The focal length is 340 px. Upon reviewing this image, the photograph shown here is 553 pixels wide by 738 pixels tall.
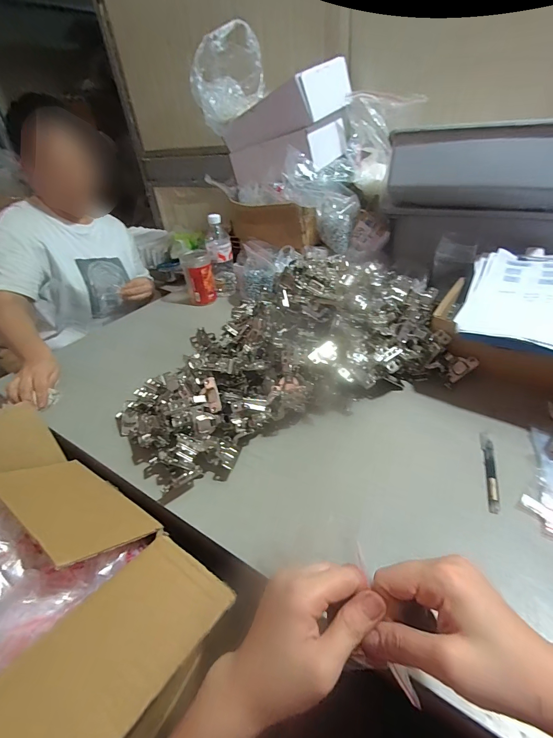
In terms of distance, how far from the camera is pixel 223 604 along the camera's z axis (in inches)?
13.77

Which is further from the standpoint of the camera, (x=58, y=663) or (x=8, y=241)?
(x=8, y=241)

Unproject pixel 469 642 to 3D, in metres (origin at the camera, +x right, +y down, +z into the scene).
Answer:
(0.117, 0.166, 0.208)

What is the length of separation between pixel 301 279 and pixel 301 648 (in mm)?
614

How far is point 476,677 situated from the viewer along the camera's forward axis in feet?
0.65

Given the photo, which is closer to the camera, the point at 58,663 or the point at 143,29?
the point at 58,663

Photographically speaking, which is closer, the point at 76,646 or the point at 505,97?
the point at 76,646

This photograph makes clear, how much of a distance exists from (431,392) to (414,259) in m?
0.36

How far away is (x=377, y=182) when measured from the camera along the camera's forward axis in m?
0.87

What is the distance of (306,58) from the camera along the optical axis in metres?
0.94

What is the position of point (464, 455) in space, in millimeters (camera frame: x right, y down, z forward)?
(274, 126, 498)

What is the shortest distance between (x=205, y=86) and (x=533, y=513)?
110.6 cm

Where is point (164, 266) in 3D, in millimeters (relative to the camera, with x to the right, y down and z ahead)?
(-420, -386, 1291)

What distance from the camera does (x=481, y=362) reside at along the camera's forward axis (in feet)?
2.00

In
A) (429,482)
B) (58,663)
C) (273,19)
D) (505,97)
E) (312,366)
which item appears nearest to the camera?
(58,663)

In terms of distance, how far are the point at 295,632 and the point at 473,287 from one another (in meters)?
0.64

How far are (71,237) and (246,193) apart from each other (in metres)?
0.49

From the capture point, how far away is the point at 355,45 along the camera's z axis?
0.86m

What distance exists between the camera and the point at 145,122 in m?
1.32

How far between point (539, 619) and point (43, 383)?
81.8 cm

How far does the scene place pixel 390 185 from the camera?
29.66 inches

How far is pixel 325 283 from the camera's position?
730 millimetres

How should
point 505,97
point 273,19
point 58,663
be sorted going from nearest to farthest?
point 58,663
point 505,97
point 273,19
